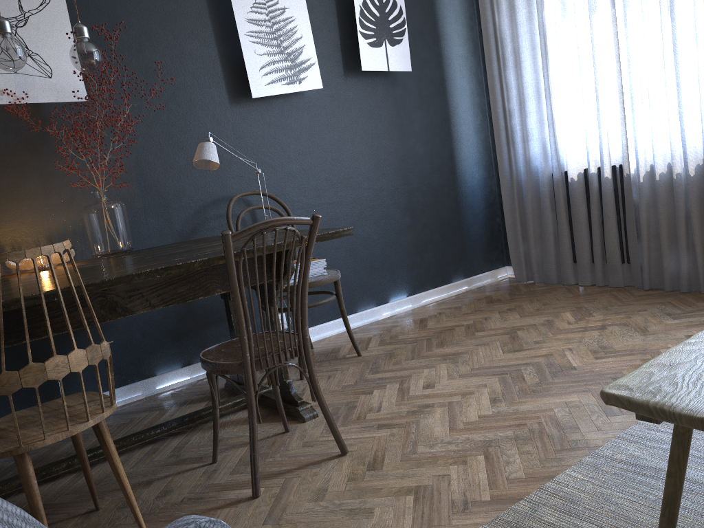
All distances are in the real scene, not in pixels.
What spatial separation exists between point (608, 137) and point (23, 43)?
3086 mm

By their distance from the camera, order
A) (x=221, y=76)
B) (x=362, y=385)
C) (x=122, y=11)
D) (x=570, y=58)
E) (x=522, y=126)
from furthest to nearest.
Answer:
(x=522, y=126) → (x=570, y=58) → (x=221, y=76) → (x=122, y=11) → (x=362, y=385)

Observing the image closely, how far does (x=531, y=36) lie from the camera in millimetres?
3851

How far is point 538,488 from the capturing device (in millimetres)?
1637

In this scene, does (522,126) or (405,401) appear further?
(522,126)

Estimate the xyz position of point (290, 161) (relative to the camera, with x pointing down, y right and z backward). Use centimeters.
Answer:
(-65, -35, -350)

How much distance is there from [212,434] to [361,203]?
6.17ft

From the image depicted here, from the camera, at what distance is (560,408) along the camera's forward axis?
84.1 inches

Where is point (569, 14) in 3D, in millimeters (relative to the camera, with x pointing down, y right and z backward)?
(-1556, 1304, -3654)

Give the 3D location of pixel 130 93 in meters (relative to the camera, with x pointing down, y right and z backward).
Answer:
(-0.87, -1.08, -2.96)

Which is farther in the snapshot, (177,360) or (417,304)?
(417,304)

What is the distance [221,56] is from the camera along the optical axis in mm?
3227

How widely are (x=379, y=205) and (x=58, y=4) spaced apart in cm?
204

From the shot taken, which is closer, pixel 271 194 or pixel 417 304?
pixel 271 194

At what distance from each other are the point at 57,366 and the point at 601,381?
1.86 metres

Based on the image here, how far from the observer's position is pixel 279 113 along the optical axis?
3444mm

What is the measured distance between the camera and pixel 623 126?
3476mm

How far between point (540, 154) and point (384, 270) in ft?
4.15

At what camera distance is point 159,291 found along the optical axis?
2.06 meters

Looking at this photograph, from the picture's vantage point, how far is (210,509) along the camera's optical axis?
71.0 inches

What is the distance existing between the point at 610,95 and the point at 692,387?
317 centimetres

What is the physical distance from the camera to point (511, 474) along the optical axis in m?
1.74

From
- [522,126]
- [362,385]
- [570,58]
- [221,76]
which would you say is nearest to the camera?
[362,385]
